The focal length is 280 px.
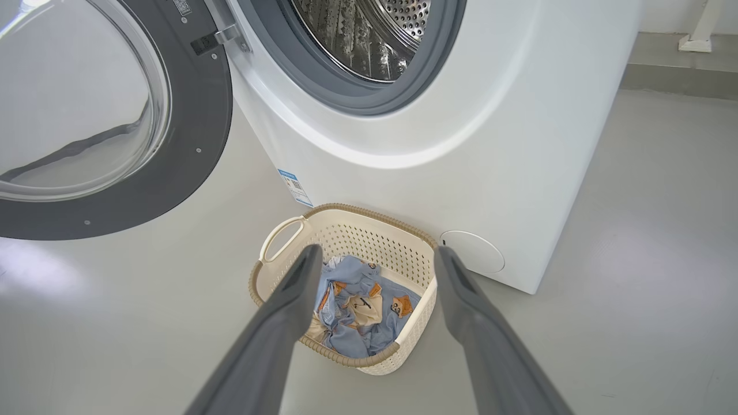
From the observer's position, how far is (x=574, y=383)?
0.353 m

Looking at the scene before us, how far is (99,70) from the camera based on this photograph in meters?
0.339

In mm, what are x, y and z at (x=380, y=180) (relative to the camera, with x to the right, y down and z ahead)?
(22, -39, 438)

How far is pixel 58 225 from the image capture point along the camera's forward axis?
1.296 feet

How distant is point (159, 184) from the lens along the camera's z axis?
44.7cm

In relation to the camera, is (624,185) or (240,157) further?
(240,157)

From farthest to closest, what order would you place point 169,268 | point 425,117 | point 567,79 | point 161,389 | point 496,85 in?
point 169,268
point 161,389
point 425,117
point 496,85
point 567,79

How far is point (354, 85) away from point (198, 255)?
0.550m

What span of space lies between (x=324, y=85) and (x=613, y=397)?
1.810ft

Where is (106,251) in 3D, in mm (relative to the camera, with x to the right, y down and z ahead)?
(-711, 126, 752)

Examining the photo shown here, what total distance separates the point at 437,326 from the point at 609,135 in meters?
0.598

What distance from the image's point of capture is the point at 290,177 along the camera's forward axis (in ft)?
2.094

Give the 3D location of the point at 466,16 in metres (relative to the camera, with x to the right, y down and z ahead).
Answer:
(0.081, -0.153, 0.225)

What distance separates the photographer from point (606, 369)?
0.354 m

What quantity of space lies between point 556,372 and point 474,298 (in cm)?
41.5

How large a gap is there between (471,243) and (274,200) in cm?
52.4

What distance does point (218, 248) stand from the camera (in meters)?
0.671

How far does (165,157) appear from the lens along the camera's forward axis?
0.424m

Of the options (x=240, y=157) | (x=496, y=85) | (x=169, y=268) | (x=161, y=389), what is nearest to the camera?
(x=496, y=85)

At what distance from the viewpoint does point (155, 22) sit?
337mm

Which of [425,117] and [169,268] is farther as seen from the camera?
[169,268]

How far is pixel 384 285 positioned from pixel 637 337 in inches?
14.25
